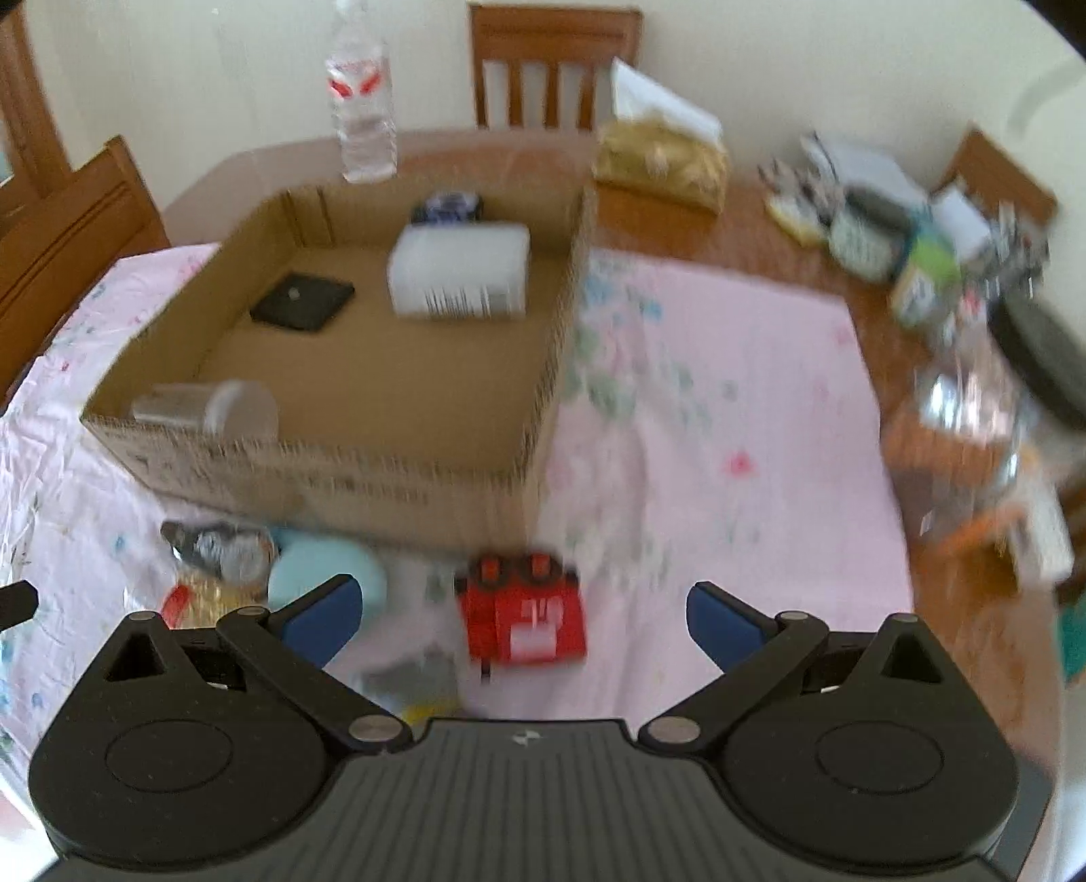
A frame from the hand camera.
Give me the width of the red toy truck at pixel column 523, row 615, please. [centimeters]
Something like 4.9 cm.
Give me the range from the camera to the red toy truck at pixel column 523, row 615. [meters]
It's about 0.196 m away.
